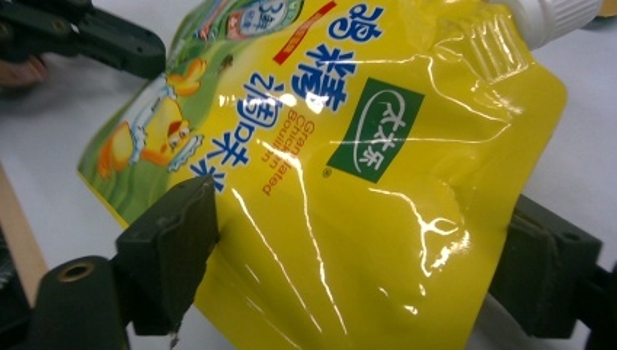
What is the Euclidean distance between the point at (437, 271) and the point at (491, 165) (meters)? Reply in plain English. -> Measured in 3D, the distance from the point at (437, 271) to the point at (491, 165) is 0.035 m.
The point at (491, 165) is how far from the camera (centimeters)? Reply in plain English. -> The point at (491, 165) is at a depth of 9.2 cm.
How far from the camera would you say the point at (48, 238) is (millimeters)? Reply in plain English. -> The point at (48, 238) appears at a camera distance of 166 mm.
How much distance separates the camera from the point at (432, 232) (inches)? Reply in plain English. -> The point at (432, 232) lies at roughly 3.5 in from the camera.
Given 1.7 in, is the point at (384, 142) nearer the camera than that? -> no
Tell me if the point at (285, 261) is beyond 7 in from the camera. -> no
